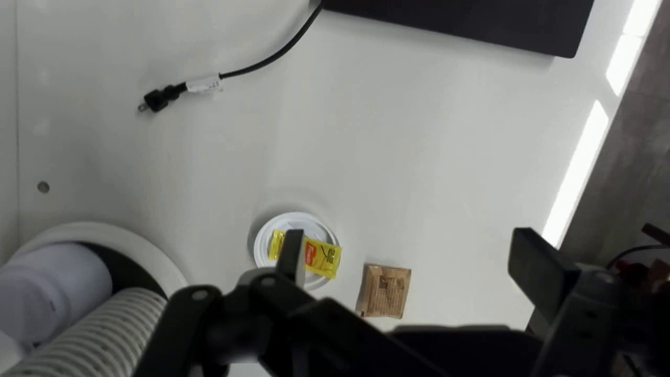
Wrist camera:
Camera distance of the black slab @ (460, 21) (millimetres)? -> I'd estimate 333 millimetres.
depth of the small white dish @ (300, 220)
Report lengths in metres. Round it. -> I'd say 0.40 metres.
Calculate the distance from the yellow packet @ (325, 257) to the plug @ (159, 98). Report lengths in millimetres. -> Just about 229 millimetres.
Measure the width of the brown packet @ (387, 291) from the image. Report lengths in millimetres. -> The brown packet @ (387, 291): about 51 millimetres.
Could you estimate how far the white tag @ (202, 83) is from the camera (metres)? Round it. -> 0.38 metres.
